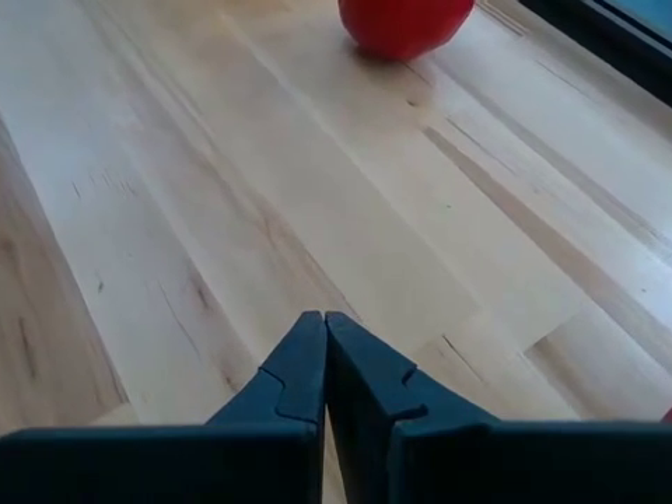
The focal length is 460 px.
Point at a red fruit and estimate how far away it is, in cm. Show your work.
Pixel: (398, 28)
Opposite edges: (347, 30), (457, 30)
Apparent span = 457 - 347 = 110 px
Actual span ≈ 5.6 cm
Distance = focal length × actual span / apparent span = 460 × 5.6 / 110 = 23.4 cm
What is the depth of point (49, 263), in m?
0.18
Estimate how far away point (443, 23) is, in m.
0.23
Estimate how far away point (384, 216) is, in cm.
20.5
